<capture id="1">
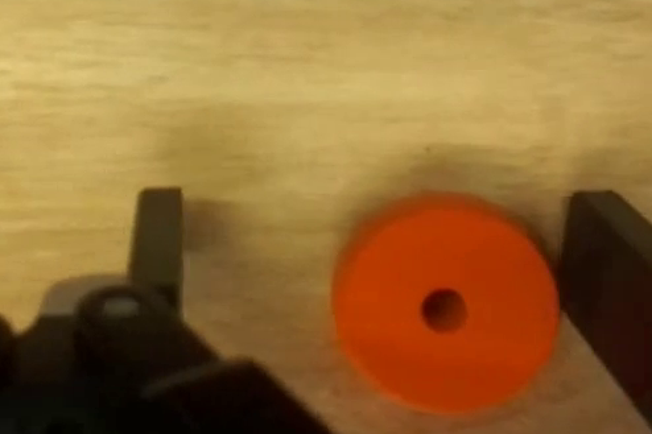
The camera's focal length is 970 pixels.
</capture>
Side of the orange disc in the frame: right.
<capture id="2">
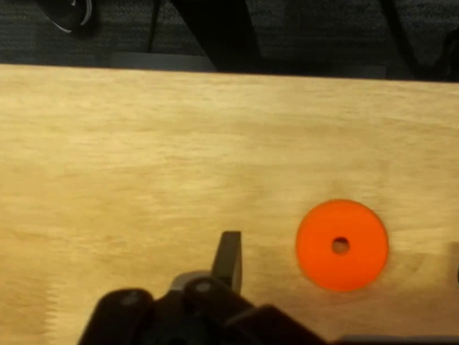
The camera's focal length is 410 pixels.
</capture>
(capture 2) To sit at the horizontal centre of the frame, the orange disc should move left.
